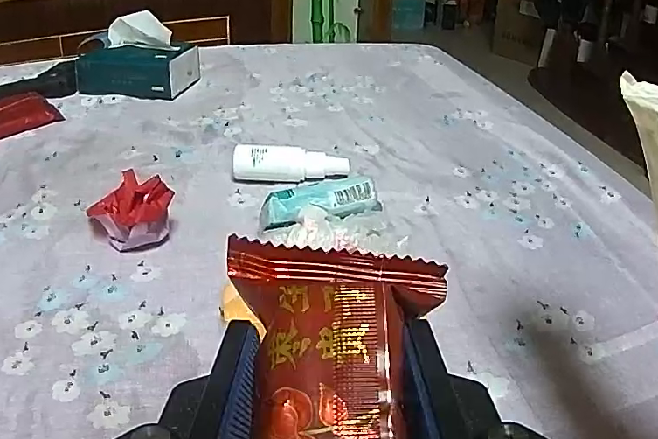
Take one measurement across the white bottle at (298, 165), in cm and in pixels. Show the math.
True size ≈ 10.1 cm
Edges: (231, 163), (350, 168)
Size in the image = √((350 − 231)² + (168 − 163)²) = 119 px
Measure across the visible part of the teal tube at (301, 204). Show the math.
True size ≈ 7.7 cm
Edges: (261, 212), (376, 192)
Size in the image = √((376 − 261)² + (212 − 192)²) = 117 px
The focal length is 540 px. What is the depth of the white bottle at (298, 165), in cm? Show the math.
Depth = focal length × true size / size in the image = 540 × 10.1 / 119 = 45.8 cm
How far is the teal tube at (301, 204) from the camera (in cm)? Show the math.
Depth = focal length × true size / size in the image = 540 × 7.7 / 117 = 35.5 cm
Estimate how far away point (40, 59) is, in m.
1.110
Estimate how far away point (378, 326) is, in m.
0.108
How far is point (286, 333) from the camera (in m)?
0.107
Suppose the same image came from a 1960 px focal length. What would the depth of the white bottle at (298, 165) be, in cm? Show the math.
Depth = focal length × true size / size in the image = 1960 × 10.1 / 119 = 166.4 cm
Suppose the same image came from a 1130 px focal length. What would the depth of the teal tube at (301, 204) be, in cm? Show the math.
Depth = focal length × true size / size in the image = 1130 × 7.7 / 117 = 74.4 cm
